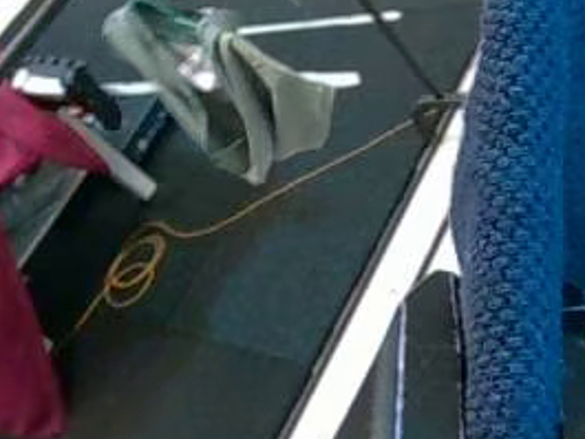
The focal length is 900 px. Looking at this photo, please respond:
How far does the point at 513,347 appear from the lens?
71 mm

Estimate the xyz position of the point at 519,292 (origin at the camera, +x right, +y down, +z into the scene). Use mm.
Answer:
(19, 6, 73)

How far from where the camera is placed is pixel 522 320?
7.2 cm

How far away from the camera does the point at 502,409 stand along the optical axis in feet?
0.231

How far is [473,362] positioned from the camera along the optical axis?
73 mm

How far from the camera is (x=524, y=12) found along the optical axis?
7.9 centimetres

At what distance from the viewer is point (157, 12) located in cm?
100.1

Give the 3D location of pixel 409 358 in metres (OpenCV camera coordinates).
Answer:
(0.010, 0.012, 0.079)

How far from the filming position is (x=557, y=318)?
0.238 ft

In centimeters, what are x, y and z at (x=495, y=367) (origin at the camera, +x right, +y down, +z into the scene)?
(1.6, 1.2, 7.2)

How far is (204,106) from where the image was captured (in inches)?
40.75

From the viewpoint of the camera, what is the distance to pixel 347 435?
0.250 feet
